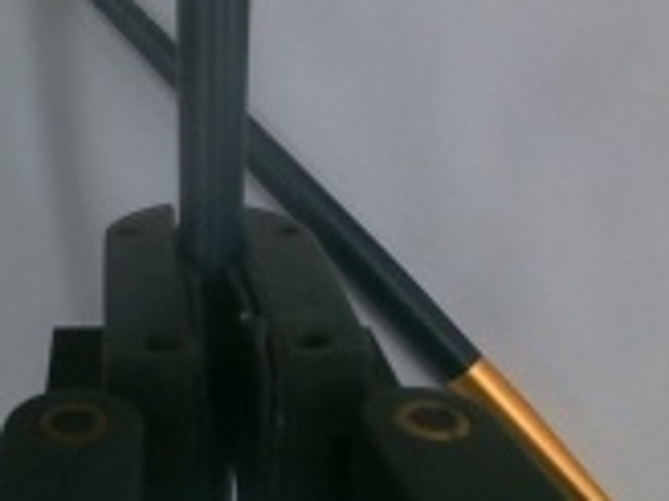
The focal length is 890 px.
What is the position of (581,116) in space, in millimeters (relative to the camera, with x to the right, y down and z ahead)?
(43, -25, 176)

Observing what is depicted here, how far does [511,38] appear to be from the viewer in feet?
0.578

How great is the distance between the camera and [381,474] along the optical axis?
0.068 metres

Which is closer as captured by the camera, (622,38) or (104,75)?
(104,75)

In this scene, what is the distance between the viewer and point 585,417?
16.4 cm

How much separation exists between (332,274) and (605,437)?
0.092 metres

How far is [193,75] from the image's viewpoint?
0.082 metres

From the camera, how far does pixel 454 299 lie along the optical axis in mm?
164

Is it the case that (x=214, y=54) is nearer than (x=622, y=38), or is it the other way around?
(x=214, y=54)

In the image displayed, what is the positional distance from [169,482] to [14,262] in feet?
0.286

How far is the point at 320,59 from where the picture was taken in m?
0.168

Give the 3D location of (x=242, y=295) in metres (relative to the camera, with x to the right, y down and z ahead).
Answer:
(-0.009, 0.004, 0.086)

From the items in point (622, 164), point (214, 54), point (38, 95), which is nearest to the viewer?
point (214, 54)

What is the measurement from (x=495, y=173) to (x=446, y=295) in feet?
0.081

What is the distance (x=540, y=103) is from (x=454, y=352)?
0.167 feet

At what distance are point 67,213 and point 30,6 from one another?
0.041 metres

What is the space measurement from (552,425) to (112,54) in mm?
101

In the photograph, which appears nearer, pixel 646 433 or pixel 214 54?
pixel 214 54

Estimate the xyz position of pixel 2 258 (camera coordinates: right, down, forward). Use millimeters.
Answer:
(-58, 2, 148)

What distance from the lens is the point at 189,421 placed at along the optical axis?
0.242ft

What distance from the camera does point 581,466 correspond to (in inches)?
6.21

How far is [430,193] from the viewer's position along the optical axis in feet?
0.547

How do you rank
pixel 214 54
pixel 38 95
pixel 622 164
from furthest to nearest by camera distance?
pixel 622 164, pixel 38 95, pixel 214 54
